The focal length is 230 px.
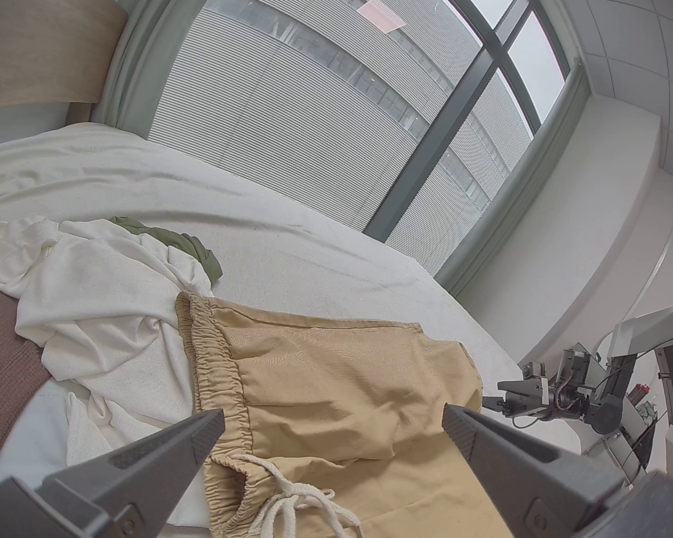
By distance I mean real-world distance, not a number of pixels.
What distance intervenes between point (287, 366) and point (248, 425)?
0.053 m

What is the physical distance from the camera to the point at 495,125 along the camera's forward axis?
1.315 meters

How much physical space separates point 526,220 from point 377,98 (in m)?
1.585

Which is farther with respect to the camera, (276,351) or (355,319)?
(355,319)

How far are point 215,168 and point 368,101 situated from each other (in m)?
0.838

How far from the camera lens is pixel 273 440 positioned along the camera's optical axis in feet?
0.413

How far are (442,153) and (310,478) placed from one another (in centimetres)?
155.9

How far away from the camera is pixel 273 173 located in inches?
43.12

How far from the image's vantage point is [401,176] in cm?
138.7

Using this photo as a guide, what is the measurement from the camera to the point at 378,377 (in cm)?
23.0

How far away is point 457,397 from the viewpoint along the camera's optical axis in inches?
11.01

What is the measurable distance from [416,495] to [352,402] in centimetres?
12.9

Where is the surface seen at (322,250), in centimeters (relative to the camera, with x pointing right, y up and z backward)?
(-3.8, 4.9, -62.2)

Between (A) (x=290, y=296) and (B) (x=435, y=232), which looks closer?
(A) (x=290, y=296)

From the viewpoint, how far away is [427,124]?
1.269 metres

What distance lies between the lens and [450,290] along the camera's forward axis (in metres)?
1.814

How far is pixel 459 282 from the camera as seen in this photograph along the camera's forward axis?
1.794 m

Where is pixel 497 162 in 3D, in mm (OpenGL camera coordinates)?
(1185, 811, -1469)

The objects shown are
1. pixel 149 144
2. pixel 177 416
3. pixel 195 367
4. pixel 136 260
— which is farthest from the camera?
pixel 149 144

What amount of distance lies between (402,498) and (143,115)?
4.227 ft

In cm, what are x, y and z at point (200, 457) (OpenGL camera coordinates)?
(-4.8, -6.5, -5.8)

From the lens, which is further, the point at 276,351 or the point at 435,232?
the point at 435,232

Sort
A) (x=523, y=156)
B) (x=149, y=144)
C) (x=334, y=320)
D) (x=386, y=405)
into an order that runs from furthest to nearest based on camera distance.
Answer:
(x=523, y=156) > (x=149, y=144) > (x=334, y=320) > (x=386, y=405)
